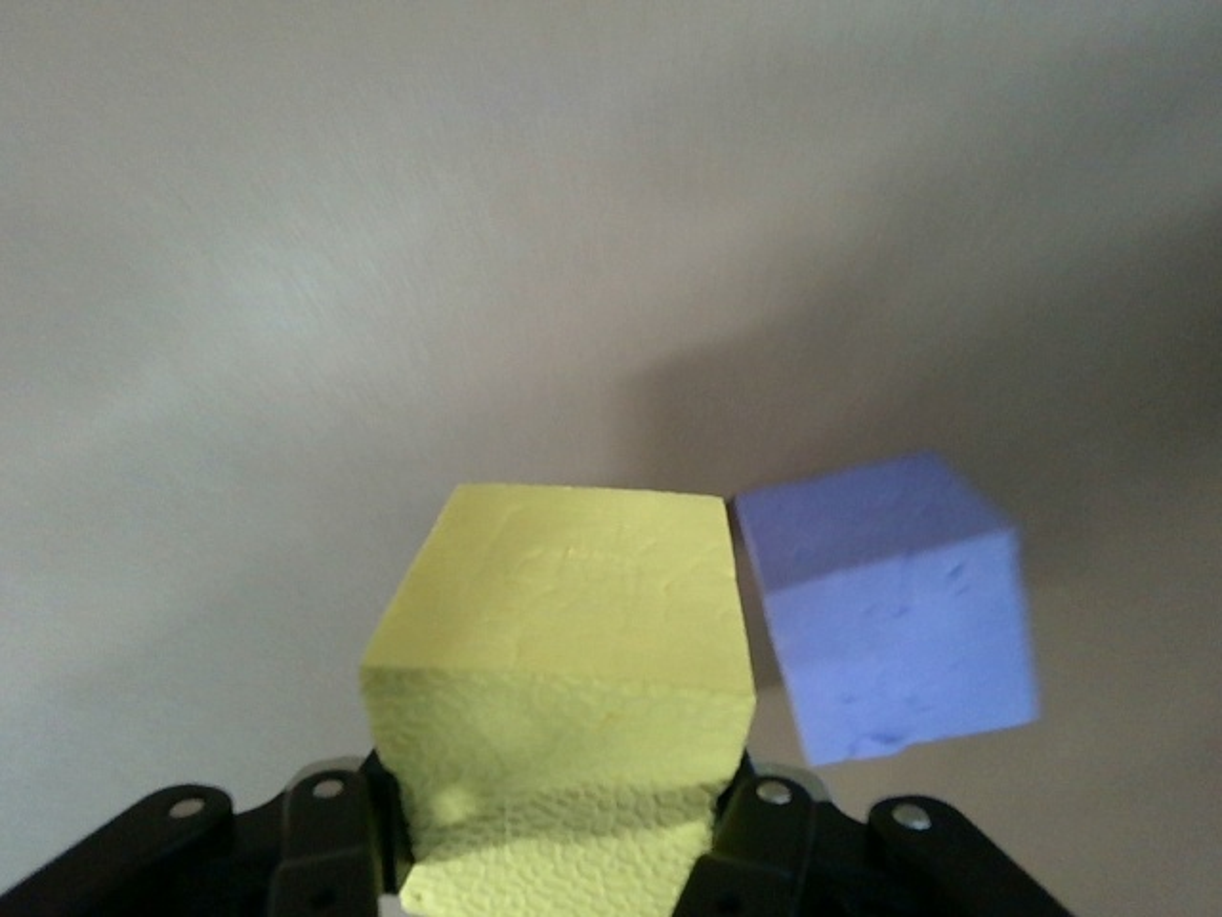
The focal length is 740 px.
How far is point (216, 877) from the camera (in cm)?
10.3
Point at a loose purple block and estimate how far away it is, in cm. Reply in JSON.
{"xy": [888, 612], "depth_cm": 18.5}
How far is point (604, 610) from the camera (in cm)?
12.1
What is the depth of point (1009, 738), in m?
0.271
